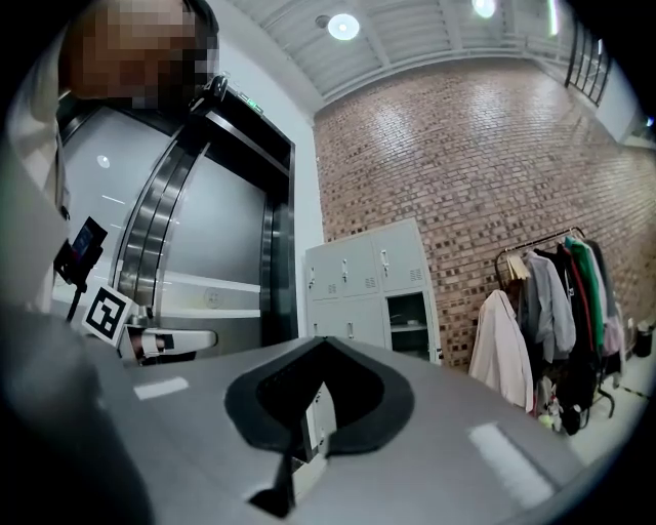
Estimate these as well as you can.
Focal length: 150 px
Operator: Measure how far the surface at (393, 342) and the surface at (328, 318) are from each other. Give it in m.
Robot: 0.467m
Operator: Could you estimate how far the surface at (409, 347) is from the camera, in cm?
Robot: 80.1cm
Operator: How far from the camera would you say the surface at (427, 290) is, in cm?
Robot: 78.4cm
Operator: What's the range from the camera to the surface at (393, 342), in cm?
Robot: 85.1cm
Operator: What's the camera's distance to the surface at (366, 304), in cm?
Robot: 96.7cm
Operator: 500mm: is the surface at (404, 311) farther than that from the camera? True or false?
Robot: true
